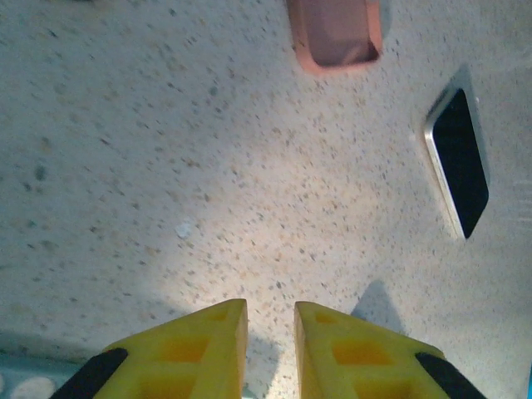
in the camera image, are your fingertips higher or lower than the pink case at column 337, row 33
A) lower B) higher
A
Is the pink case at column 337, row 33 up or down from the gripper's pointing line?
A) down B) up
B
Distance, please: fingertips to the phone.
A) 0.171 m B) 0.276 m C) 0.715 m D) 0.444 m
B
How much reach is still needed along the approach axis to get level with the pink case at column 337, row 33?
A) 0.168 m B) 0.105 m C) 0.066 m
A
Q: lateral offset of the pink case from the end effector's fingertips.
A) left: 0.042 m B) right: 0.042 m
B
